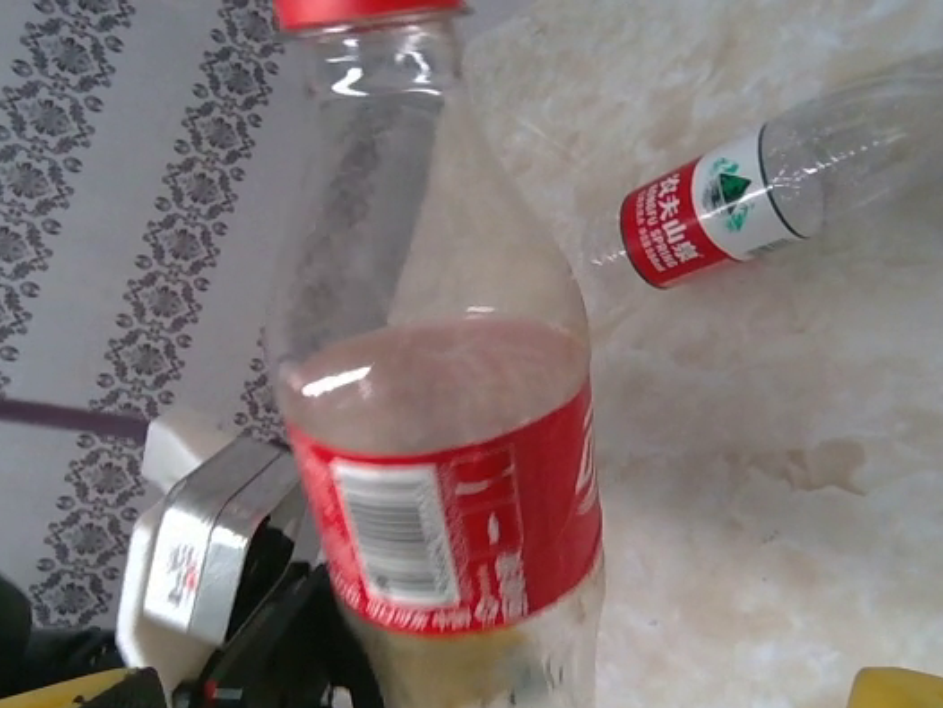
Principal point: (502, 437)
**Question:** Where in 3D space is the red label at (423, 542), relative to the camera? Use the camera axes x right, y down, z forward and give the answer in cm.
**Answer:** (-1.5, 2.0, 13.8)

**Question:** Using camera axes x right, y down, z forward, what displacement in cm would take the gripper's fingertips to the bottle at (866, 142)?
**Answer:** (19.2, -19.1, 27.5)

